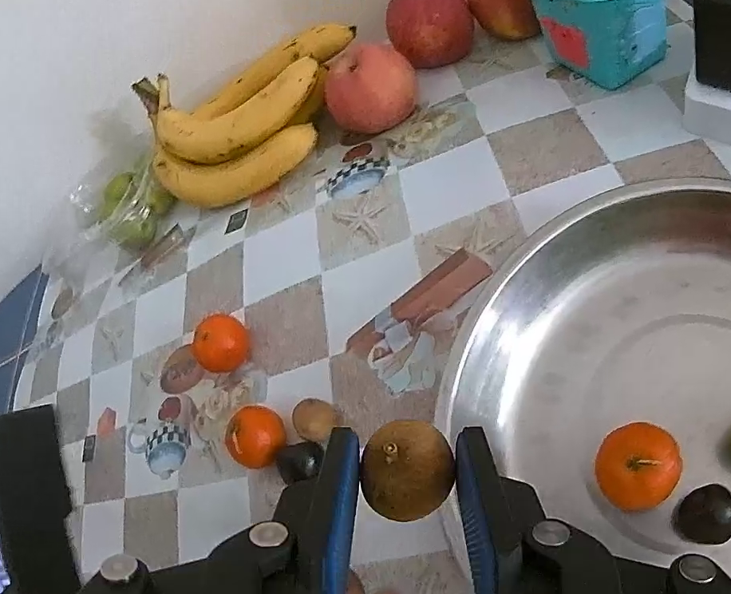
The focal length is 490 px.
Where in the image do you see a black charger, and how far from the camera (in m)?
[728, 38], 0.178 m

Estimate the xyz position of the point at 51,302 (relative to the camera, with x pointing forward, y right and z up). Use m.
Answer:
(0.540, -0.406, -0.003)

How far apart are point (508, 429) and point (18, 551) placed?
0.663 ft

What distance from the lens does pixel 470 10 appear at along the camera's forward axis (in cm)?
34.5

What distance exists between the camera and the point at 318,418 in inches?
9.92

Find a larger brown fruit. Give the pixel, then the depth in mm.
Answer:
(405, 469), 111 mm

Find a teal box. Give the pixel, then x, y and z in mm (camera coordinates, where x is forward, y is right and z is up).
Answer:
[600,10], at (231, 135, 173)

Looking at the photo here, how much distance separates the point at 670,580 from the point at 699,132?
0.278 metres

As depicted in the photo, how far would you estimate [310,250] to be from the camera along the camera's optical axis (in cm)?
33.6

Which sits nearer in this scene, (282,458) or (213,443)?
(282,458)

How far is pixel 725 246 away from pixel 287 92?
1.038 ft

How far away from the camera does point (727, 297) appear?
0.191 m

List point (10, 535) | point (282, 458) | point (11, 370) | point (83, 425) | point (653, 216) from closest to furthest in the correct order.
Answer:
point (10, 535) < point (653, 216) < point (282, 458) < point (83, 425) < point (11, 370)

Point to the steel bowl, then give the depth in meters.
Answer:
[682,263], 0.208 meters

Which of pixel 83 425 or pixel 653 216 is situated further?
pixel 83 425

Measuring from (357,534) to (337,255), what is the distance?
0.175m

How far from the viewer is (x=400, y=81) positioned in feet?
1.078

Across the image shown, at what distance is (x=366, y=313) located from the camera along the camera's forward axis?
0.290m

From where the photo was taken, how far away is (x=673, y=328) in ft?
0.656

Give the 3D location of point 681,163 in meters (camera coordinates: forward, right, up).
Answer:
(0.235, 0.183, 0.081)

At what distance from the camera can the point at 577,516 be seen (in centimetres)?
18.4
